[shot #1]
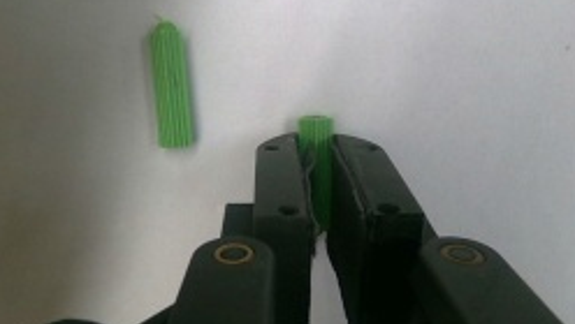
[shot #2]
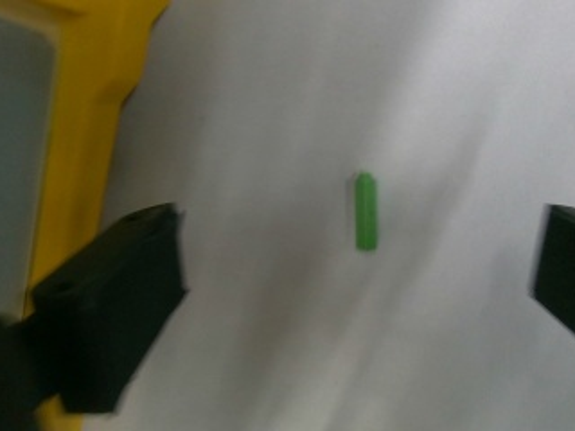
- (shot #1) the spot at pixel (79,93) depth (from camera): 10.9 cm
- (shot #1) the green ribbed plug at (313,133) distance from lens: 10.8 cm
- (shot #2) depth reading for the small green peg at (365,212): 12.8 cm
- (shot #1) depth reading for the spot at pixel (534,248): 11.4 cm
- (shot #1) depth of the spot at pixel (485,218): 11.3 cm
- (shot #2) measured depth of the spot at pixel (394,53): 11.6 cm
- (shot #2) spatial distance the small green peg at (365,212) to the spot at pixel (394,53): 5.0 cm
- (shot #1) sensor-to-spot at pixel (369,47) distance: 10.6 cm
